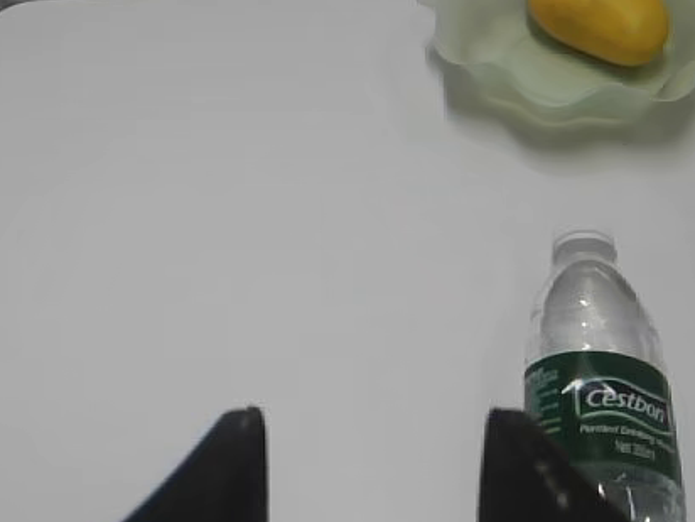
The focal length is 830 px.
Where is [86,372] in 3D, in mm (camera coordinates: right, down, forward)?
(-134, 57, 432)

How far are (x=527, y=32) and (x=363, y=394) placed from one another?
12.72 inches

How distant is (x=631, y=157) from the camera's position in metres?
0.507

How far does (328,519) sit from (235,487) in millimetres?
286

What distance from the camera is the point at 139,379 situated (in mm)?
426

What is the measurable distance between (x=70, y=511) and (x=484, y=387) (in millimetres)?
201

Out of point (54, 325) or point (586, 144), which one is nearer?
point (54, 325)

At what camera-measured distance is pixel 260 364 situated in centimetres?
42.6

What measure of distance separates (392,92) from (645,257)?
209 mm

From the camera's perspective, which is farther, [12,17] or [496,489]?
[12,17]

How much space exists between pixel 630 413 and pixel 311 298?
7.20 inches

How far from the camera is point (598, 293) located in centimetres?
38.8

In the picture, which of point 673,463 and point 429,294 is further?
point 429,294

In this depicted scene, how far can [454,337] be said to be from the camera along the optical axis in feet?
1.402

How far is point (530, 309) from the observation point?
0.435 meters

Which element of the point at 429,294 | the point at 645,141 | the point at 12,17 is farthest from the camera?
the point at 12,17

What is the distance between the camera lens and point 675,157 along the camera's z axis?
504 mm

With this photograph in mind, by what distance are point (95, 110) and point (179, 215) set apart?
0.132 metres

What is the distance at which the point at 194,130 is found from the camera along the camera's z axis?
558 mm

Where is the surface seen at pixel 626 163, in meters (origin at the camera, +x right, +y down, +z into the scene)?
(0.169, -0.059, 0.504)

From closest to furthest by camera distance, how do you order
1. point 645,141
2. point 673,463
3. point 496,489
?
point 496,489 < point 673,463 < point 645,141

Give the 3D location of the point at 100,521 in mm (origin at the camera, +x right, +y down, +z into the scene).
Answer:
(-110, 116, 376)

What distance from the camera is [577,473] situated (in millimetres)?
98
